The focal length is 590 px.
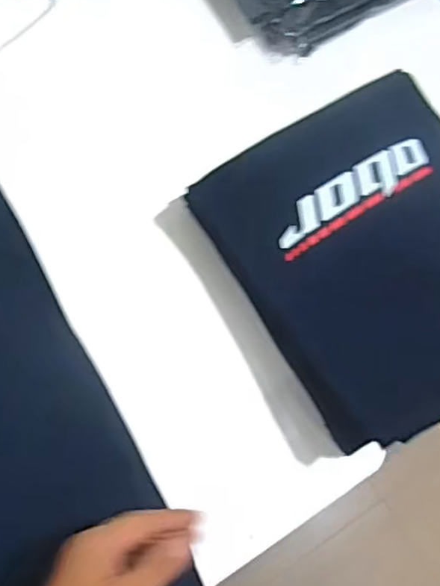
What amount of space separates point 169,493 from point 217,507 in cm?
4.9

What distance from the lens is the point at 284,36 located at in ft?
2.559

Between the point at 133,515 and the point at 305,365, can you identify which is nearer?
the point at 133,515

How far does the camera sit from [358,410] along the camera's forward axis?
2.024ft

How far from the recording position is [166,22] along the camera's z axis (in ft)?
2.621

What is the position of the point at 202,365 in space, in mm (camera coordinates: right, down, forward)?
(-21, 78, 652)

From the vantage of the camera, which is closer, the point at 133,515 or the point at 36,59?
the point at 133,515

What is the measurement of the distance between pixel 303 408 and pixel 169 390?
0.143m

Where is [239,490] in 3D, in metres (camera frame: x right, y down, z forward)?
(0.018, 0.196, 0.612)

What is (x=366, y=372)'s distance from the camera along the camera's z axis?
2.047ft

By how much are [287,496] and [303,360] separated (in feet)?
0.448

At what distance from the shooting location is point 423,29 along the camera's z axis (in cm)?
82.1

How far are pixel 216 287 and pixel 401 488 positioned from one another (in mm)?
994

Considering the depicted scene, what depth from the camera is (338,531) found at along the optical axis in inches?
58.18

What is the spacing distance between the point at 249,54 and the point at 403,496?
1100 mm

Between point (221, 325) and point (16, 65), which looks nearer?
point (221, 325)

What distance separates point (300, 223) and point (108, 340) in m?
0.245

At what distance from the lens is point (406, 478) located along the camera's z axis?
1.444m

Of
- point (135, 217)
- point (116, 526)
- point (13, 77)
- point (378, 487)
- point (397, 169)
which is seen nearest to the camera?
point (116, 526)

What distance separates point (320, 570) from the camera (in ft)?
4.835

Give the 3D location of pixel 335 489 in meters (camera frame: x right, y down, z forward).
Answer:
(0.113, 0.193, 0.610)

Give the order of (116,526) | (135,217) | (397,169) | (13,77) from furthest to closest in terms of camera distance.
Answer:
(13,77) → (135,217) → (397,169) → (116,526)

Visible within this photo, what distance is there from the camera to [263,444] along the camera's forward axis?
628mm
